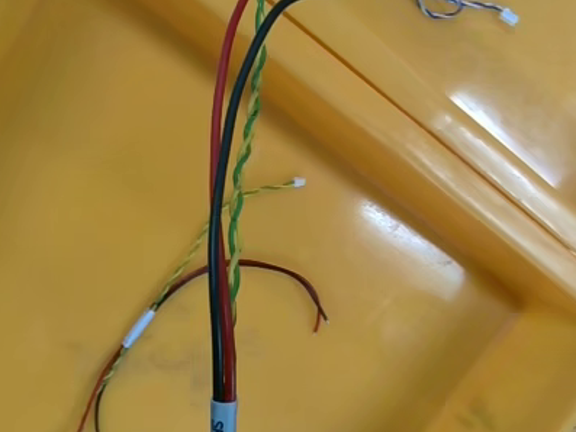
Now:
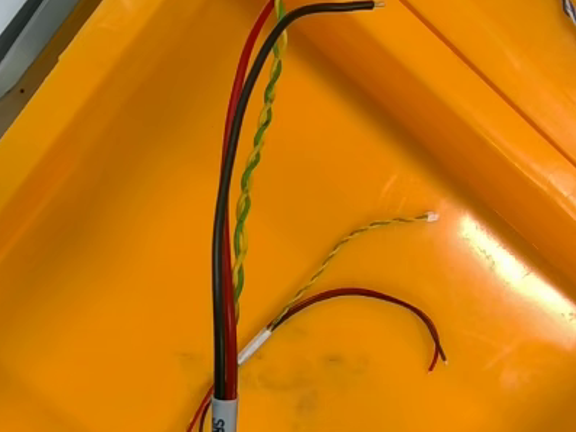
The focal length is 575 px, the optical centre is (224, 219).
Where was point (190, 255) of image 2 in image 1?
[64, 244]
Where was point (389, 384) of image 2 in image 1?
[278, 350]
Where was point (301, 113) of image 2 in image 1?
[159, 91]
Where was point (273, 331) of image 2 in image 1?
[157, 310]
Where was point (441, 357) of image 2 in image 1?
[323, 317]
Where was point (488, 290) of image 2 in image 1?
[360, 248]
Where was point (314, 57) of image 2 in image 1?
[165, 34]
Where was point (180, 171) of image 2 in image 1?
[43, 159]
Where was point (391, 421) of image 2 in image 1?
[284, 385]
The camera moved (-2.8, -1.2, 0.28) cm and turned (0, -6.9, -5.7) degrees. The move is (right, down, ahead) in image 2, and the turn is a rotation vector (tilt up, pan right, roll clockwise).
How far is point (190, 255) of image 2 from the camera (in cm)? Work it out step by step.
Same point in image 1: (64, 244)
Lens distortion: small
Corrected for the turn = (64, 244) rotated by (0, 6.9, 5.7) degrees = (135, 231)
Parallax in x = 135 − 190 = -55 px
Pixels from centre = 135 − 224 = -89 px
Depth = (focal length × move right − pixels from centre × move ahead) ÷ parallax = (575 × (-2.8) − (-89) × 0.28) ÷ (-55) = (-1610 − (-24.92)) ÷ (-55) = -1585.08 ÷ (-55) = 28.8 cm
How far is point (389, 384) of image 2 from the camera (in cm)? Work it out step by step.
Same point in image 1: (278, 350)
Lens distortion: small
Corrected for the turn = (278, 350) rotated by (0, 6.9, 5.7) degrees = (335, 361)
Parallax in x = 335 − 389 = -54 px
Pixels from centre = 335 − 224 = 111 px
Depth = (focal length × move right − pixels from centre × move ahead) ÷ parallax = (575 × (-2.8) − 111 × 0.28) ÷ (-54) = (-1610 − 31.08) ÷ (-54) = -1641.08 ÷ (-54) = 30.4 cm
